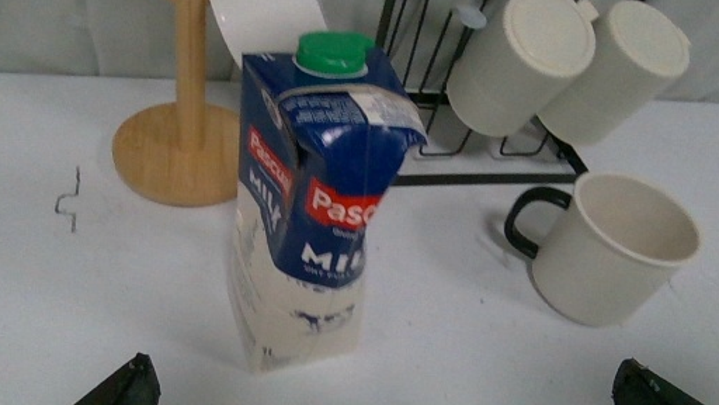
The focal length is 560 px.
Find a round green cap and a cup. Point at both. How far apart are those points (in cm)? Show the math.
Round green cap: pixel (333, 54), depth ≈ 23.3 cm
Cup: pixel (624, 263), depth ≈ 36.3 cm
Offset across the image ≈ 21.2 cm
Depth offset = 36.3 - 23.3 = 13.0 cm
Distance = √(offset across the image² + depth offset²) = √(21.2² + 13.0²) = 24.9 cm
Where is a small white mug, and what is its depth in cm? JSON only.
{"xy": [264, 4], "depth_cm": 36.0}
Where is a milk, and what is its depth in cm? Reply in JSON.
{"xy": [327, 138], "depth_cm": 20.9}
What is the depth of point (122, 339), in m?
0.355
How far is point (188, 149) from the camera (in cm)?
45.6
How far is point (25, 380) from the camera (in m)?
0.328
